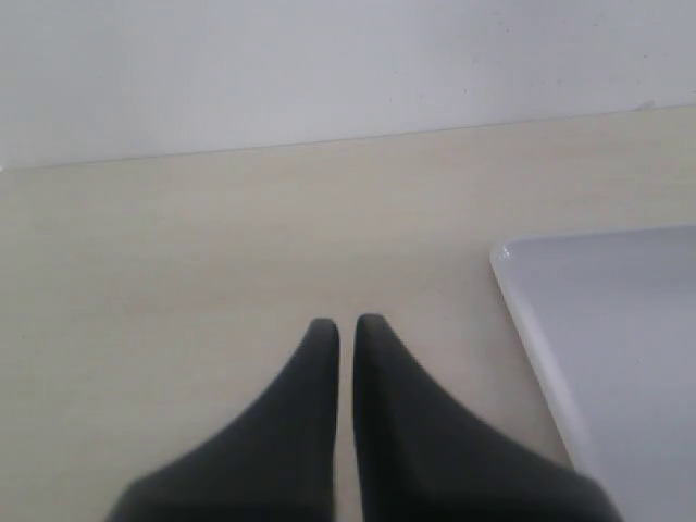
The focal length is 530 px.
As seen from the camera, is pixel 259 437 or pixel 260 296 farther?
pixel 260 296

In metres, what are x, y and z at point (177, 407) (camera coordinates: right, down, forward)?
(-0.106, 0.107, 0.339)

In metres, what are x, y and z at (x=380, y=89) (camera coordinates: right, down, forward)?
(0.040, -0.174, 0.632)

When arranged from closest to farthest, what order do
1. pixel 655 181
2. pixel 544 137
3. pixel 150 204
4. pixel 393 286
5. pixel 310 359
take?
pixel 310 359
pixel 393 286
pixel 655 181
pixel 150 204
pixel 544 137

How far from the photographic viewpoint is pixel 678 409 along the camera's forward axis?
0.302 m

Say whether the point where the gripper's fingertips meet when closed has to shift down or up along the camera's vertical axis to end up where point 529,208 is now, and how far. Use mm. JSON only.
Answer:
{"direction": "up", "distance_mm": 58}

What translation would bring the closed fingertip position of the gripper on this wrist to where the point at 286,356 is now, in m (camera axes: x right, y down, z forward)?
(-0.042, 0.050, 0.247)

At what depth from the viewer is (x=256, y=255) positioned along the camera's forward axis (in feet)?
1.551

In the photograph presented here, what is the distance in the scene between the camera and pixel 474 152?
0.600 meters

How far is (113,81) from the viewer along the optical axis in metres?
0.617

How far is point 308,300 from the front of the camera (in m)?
0.414

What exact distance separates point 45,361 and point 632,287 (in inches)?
16.68

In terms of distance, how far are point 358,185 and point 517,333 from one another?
9.99 inches

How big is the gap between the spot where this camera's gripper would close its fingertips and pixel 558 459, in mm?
217

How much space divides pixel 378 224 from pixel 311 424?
0.425 meters

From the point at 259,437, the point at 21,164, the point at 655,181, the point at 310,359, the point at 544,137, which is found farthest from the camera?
the point at 21,164

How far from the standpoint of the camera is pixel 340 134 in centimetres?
66.2

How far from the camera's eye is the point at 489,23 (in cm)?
59.5

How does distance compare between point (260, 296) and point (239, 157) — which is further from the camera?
point (239, 157)

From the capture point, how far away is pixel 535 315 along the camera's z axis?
0.375 metres

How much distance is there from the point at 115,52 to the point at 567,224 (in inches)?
19.88

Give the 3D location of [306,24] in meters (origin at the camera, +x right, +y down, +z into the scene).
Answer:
(-0.044, -0.232, 0.588)

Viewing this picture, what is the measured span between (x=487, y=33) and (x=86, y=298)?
48.9 centimetres

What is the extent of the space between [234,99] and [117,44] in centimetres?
13.5

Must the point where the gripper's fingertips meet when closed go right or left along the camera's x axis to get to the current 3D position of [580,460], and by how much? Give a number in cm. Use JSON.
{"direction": "right", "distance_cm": 12.1}

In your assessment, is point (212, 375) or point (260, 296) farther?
point (260, 296)

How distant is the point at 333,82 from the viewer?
2.050ft
